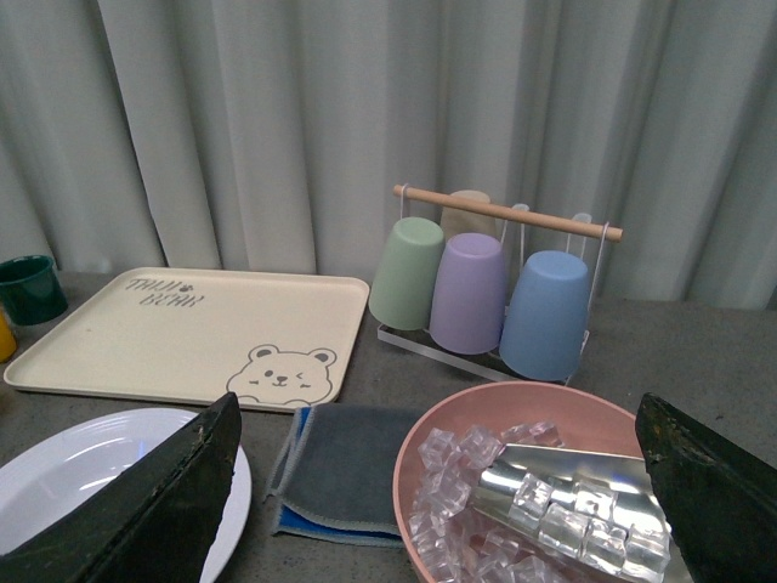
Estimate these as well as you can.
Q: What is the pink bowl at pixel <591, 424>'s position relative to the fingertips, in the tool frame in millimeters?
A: 148 to the right, then 202 down, then 198 forward
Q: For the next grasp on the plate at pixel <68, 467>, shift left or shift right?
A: left
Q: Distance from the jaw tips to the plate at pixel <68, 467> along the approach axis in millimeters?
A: 206
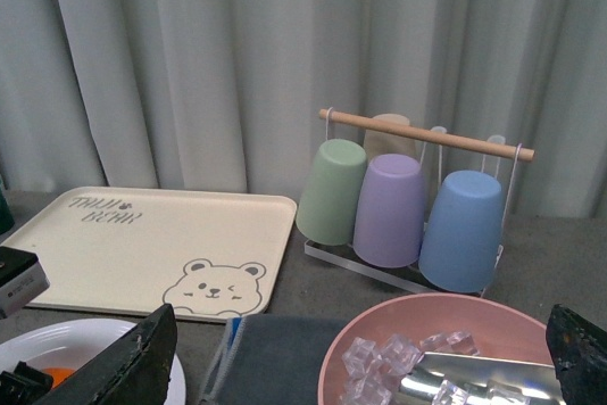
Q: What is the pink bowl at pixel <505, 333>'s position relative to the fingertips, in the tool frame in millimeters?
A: 148 to the right, then 201 down, then 197 forward
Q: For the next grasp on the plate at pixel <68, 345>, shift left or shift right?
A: left
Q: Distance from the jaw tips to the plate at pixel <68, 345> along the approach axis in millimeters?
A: 238
